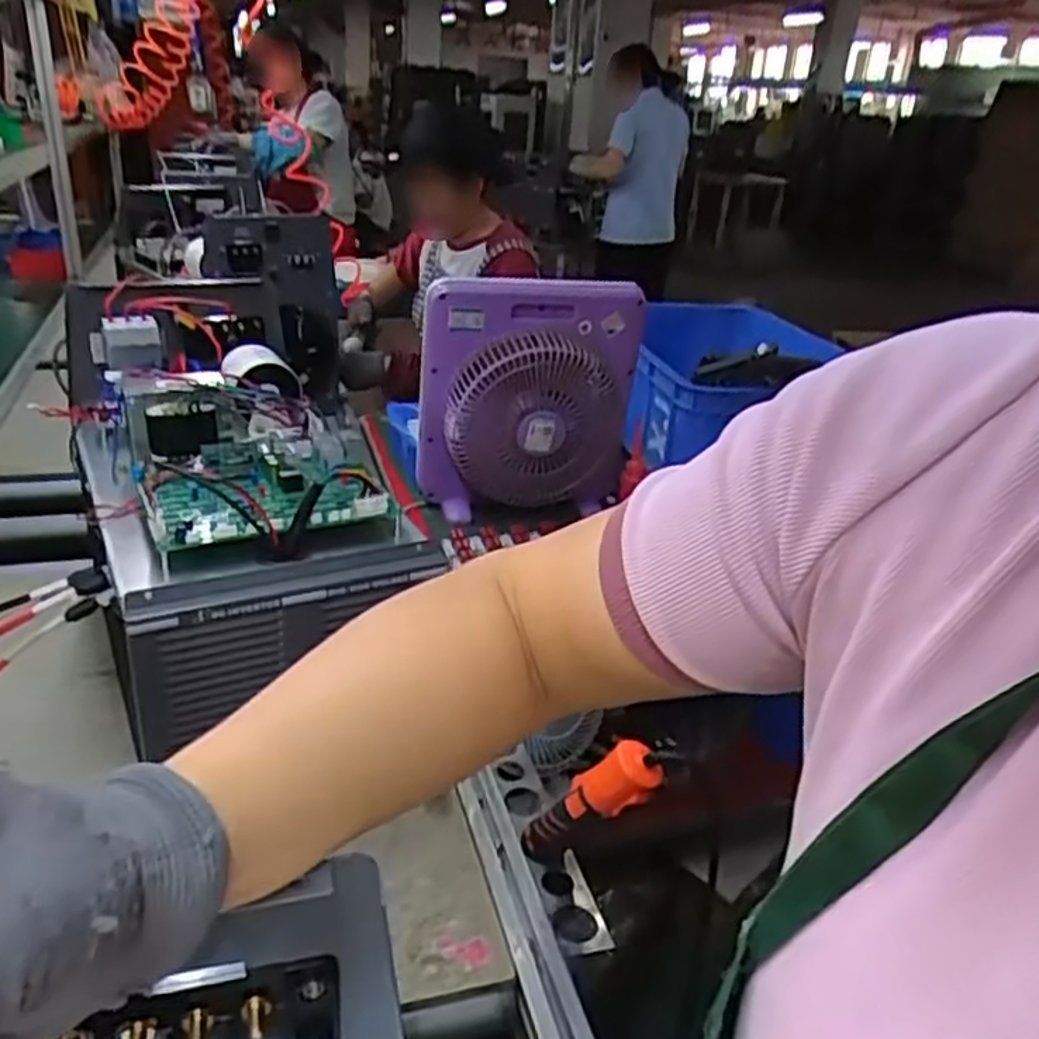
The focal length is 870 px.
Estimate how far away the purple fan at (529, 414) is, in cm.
129.7
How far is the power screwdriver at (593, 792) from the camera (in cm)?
76.9
